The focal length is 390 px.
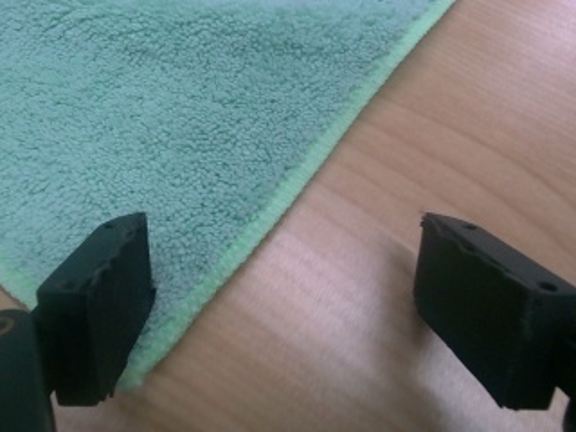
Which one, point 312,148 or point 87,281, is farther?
point 312,148

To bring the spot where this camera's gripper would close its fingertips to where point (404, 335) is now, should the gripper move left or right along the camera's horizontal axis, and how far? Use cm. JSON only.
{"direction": "right", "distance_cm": 3.2}

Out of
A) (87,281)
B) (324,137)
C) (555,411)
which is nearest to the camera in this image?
(87,281)

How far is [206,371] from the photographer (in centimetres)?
9.7

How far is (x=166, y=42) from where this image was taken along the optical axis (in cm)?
12.6

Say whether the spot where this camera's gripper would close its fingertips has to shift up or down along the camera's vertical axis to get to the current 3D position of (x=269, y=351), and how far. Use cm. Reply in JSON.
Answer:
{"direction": "down", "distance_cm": 2.6}

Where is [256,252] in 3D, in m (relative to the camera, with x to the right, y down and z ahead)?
(-0.009, 0.010, 0.106)

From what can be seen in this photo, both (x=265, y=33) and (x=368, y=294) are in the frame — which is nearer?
(x=368, y=294)

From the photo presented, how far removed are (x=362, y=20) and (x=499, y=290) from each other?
0.104m

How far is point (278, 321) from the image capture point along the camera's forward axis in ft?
0.340

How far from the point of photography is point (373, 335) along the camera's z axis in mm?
104

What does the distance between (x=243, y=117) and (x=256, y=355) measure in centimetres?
6.6

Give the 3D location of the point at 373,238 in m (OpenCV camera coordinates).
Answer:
(0.024, 0.006, 0.115)

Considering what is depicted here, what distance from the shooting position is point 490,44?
0.486 ft

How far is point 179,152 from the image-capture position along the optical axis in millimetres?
106

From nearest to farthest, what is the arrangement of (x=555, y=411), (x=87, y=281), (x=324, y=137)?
(x=87, y=281) < (x=555, y=411) < (x=324, y=137)

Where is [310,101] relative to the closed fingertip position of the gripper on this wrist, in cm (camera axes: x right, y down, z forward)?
(0.9, -4.3, 0.5)

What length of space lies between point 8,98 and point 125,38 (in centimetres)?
4.2

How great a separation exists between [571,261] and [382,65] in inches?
3.12

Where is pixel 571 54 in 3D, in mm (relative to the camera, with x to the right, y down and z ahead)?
(100, -57, 149)

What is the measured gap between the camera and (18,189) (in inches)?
3.80

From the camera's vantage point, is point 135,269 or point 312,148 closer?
point 135,269

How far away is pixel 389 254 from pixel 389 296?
0.012 metres

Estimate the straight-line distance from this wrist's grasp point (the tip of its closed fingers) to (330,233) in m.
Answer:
0.015

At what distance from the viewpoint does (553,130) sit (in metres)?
0.135

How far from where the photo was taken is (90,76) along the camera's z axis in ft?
0.386

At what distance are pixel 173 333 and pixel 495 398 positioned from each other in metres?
0.070
